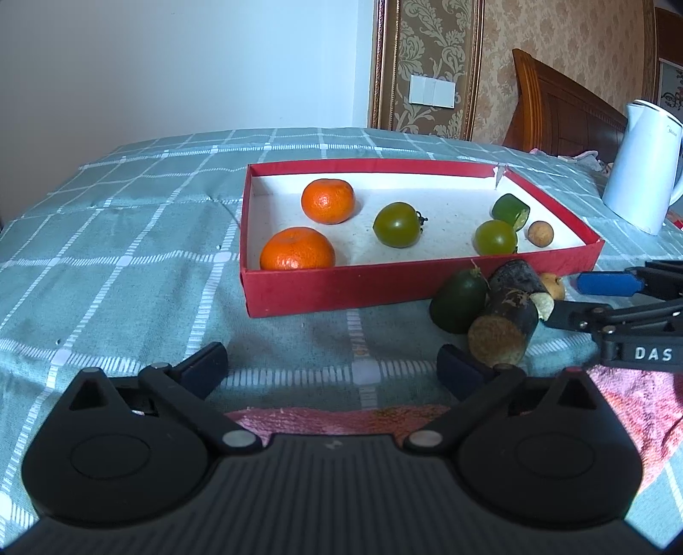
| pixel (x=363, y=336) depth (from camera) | 172 millimeters. |
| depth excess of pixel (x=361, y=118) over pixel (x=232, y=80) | 120 millimeters. |
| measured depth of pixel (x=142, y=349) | 152 millimeters. |
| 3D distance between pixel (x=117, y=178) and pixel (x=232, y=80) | 513 millimeters. |
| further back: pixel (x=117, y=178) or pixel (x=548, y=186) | Pixel (x=548, y=186). |
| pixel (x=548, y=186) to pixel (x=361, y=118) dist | 575 millimeters. |
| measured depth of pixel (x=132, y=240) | 244 millimeters. |
